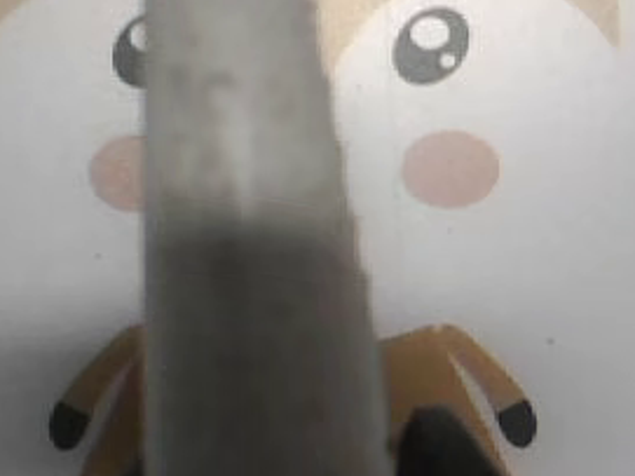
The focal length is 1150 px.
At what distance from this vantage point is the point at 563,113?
0.158 metres

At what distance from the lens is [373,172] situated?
16.0cm

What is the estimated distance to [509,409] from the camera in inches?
6.34

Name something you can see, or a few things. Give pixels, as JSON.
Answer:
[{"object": "handle", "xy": [249, 216]}]

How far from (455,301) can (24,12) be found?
2.82 inches

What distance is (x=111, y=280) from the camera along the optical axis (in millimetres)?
161

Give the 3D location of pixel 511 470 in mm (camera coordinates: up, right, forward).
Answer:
(-33, 27, 162)

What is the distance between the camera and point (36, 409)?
16.3 centimetres

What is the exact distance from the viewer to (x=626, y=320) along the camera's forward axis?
16.0cm

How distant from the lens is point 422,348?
0.161m

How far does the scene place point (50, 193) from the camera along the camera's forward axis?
0.161 meters

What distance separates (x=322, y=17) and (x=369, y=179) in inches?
0.91

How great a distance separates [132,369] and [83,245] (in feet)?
0.062

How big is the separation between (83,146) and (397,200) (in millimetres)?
44

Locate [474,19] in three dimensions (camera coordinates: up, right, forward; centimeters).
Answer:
(3.0, 2.1, 15.8)
